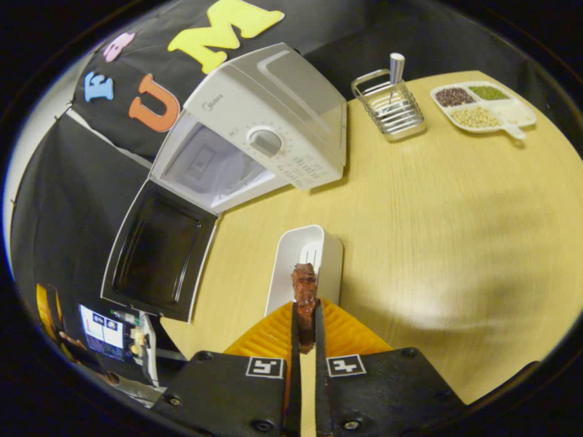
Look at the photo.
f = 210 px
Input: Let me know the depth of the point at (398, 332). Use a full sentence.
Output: The point at (398, 332) lies at roughly 5.4 in from the camera.
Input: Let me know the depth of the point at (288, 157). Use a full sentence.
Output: The point at (288, 157) lies at roughly 10.0 in from the camera.
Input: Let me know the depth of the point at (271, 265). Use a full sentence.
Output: The point at (271, 265) lies at roughly 12.3 in from the camera.
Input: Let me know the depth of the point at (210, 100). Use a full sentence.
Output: The point at (210, 100) lies at roughly 7.0 in from the camera.
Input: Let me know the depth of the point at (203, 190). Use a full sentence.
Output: The point at (203, 190) lies at roughly 19.6 in from the camera.
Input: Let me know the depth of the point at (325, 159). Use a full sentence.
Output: The point at (325, 159) lies at roughly 9.8 in from the camera.
